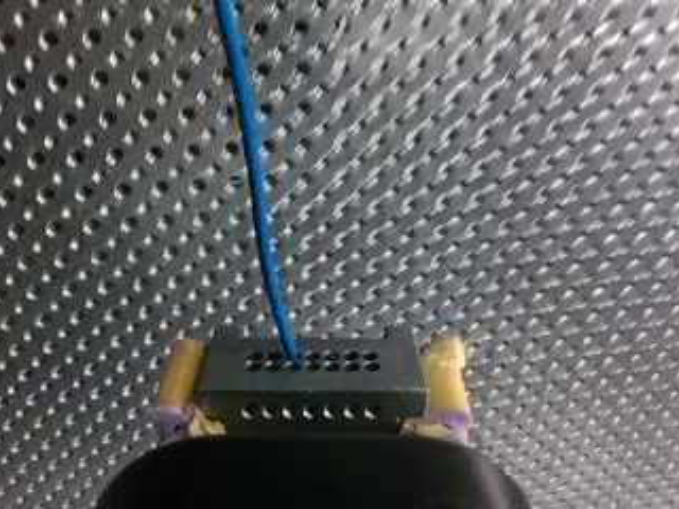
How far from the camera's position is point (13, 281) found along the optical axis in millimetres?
358

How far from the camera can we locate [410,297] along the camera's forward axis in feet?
1.33

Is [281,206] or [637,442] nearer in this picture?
[281,206]

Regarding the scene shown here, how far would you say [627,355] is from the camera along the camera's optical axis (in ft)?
1.50

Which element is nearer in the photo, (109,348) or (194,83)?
(194,83)

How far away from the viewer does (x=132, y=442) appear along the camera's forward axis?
0.43 metres

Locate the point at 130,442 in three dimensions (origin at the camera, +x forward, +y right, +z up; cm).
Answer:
(42.7, -14.3, -12.8)

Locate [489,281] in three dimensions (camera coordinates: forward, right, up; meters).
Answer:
(0.409, 0.094, -0.017)

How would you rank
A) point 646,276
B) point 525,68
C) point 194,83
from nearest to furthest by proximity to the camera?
point 194,83
point 525,68
point 646,276

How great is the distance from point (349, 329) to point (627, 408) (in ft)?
0.76

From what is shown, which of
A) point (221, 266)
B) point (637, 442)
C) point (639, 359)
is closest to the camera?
point (221, 266)

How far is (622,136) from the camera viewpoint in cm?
37.5

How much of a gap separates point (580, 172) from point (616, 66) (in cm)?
6.0

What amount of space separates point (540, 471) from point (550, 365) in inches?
4.25

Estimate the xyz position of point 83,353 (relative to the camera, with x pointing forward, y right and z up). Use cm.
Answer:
(38.7, -15.8, -6.1)

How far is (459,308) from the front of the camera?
417 mm

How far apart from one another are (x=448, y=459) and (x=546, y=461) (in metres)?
0.47

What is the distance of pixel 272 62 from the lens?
1.059 feet

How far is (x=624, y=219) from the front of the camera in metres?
0.40

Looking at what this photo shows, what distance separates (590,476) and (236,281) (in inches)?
13.30

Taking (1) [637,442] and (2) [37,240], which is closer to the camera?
(2) [37,240]

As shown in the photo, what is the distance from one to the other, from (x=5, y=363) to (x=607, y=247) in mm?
381

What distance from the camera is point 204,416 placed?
4.65 inches
